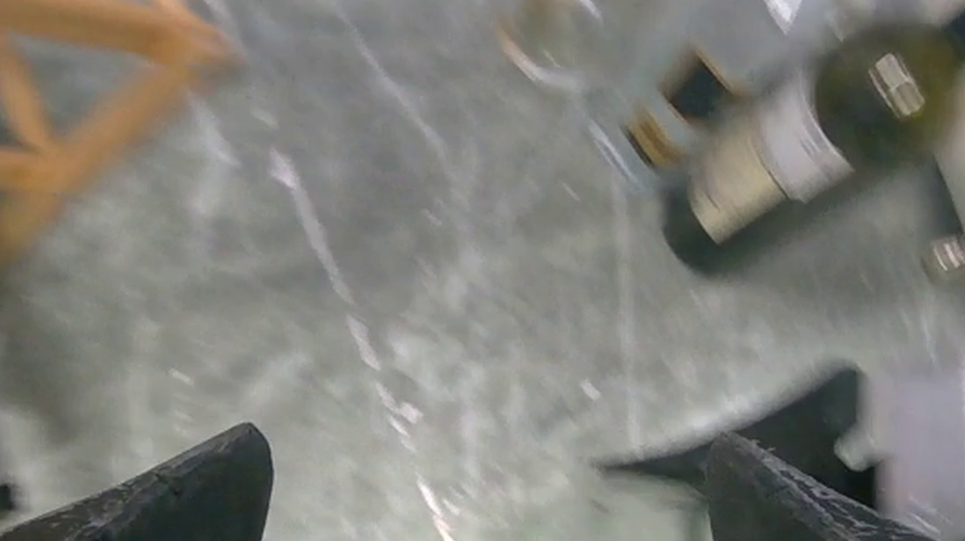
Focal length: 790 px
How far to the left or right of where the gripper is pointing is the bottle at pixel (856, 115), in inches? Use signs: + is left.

-6.0

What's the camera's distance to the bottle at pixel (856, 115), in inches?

13.5

